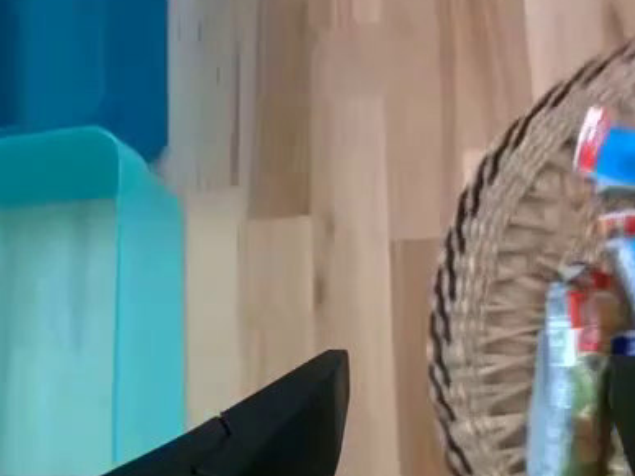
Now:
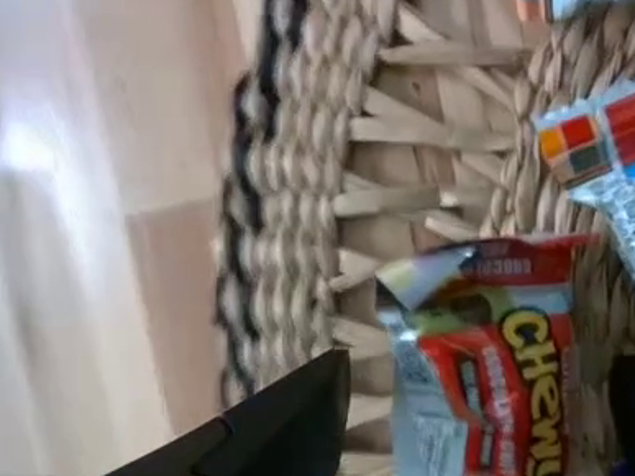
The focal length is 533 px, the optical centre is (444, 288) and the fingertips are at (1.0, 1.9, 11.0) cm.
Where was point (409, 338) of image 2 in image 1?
[560, 293]
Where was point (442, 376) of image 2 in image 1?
[570, 309]
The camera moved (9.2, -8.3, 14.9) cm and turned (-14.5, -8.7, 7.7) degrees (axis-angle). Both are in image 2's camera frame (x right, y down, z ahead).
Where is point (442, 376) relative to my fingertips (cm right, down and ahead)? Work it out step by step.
Same point in image 1: (570, 309)
Lens distortion: small
Without the rotation = (570, 309) rotated by (14.5, 8.7, -7.7) degrees = (657, 146)
Parallax in y = 146 − 376 = -230 px
Pixels from centre = 146 − 288 = -142 px
Depth = (focal length × move down − pixels from centre × move ahead) ÷ parallax = (533 × (-8.3) − (-142) × 14.9) ÷ (-230) = (-4423.9 − (-2115.8)) ÷ (-230) = -2308.1 ÷ (-230) = 10.0 cm
Right of the camera = (x − centre x) × depth ÷ focal length = (442 − 444) × 10.0 ÷ 533 = 0.0 cm
Down from the camera = (y − centre y) × depth ÷ focal length = (376 − 288) × 10.0 ÷ 533 = 1.7 cm
From the fingertips = (right, down, depth) − fingertips = (0.0, 1.7, 10.0) − (1.0, 1.9, 11.0) = (-1.0, -0.2, -1.0) cm
Between the fingers? yes
